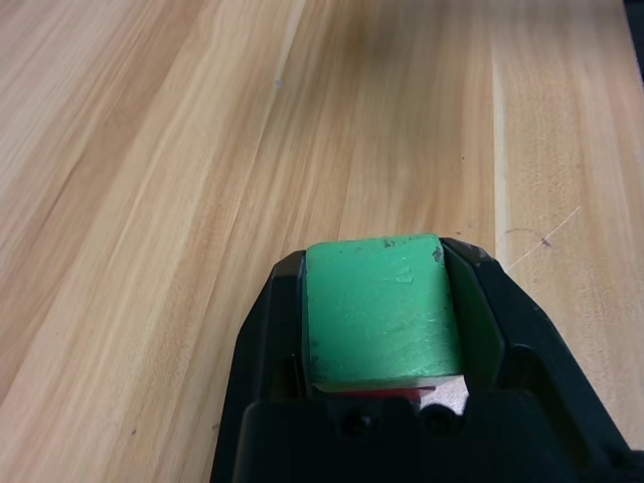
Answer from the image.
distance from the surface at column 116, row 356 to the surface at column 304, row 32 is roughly 235mm
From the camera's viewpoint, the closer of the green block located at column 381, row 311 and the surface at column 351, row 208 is the green block located at column 381, row 311.
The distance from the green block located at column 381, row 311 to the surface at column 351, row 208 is 106mm.
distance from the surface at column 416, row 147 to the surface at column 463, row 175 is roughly 32mm
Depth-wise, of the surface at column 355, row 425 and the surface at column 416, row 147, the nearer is the surface at column 355, row 425.
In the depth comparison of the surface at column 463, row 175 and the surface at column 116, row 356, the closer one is the surface at column 116, row 356.
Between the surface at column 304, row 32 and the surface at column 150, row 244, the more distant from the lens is the surface at column 304, row 32.
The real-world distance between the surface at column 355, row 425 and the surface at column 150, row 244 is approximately 179mm.
